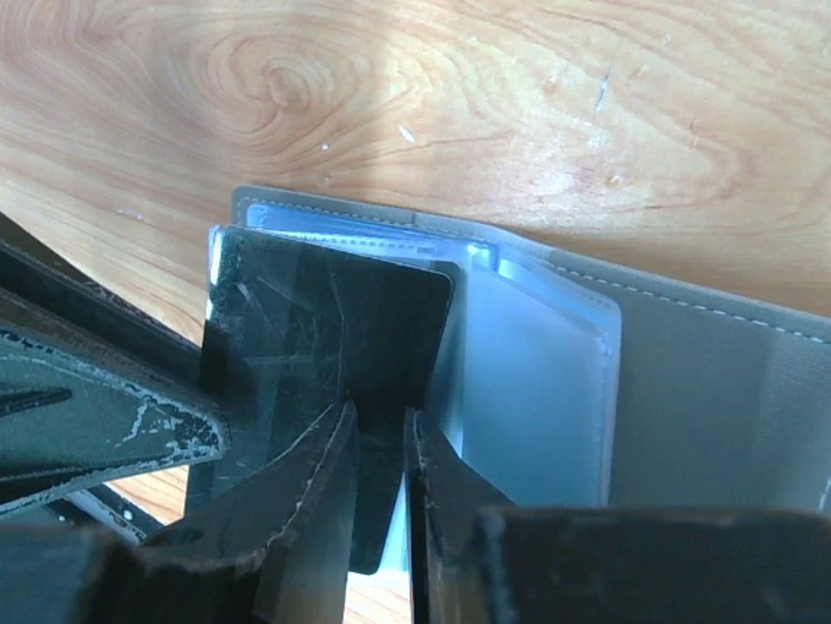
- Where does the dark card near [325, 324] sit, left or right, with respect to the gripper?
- That's left.
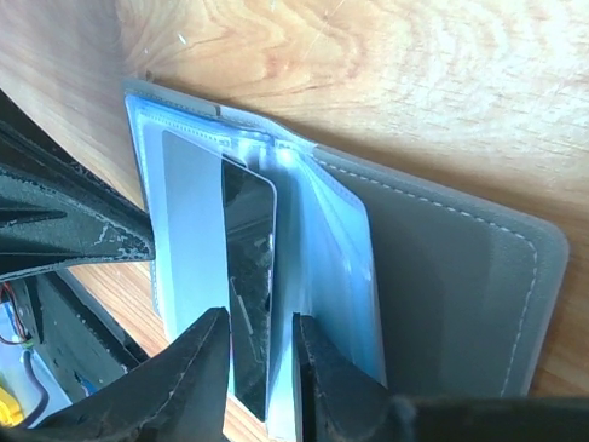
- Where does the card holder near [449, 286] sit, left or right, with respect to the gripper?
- That's right.
